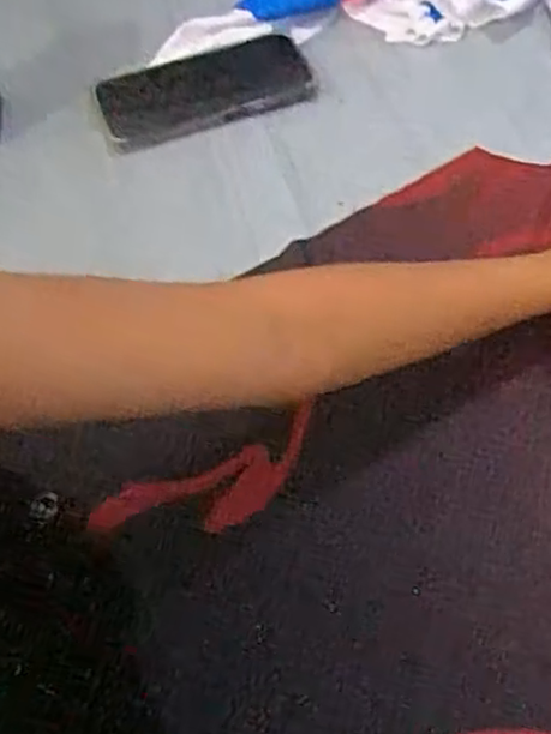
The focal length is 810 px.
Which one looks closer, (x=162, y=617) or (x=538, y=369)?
(x=162, y=617)

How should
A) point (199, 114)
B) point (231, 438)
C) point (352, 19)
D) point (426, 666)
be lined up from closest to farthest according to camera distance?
point (426, 666)
point (231, 438)
point (199, 114)
point (352, 19)

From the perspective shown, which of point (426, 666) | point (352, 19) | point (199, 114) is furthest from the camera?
point (352, 19)

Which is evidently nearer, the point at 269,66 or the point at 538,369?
the point at 538,369

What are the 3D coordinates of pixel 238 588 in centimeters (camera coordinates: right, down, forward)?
(-2.1, 12.9, 46.1)

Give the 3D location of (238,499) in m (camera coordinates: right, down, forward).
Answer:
(-0.022, 0.081, 0.483)

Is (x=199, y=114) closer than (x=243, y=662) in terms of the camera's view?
No

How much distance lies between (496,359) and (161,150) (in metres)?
0.324

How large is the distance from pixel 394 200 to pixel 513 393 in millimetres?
198

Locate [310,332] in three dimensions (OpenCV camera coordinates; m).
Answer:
(0.018, -0.016, 0.415)

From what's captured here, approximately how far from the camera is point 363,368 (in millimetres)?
430

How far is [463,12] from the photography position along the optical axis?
749 mm

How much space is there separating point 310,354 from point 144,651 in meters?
0.189

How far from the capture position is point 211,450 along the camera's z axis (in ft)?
1.625

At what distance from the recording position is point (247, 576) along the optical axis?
1.522 feet

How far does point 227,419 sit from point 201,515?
0.062 m

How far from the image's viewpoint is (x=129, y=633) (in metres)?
0.446

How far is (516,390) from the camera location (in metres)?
0.509

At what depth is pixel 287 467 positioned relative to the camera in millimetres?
494

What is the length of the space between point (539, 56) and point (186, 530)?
51.5 cm

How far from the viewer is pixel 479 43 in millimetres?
734

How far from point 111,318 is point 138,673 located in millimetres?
200

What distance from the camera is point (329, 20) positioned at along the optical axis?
0.755 metres
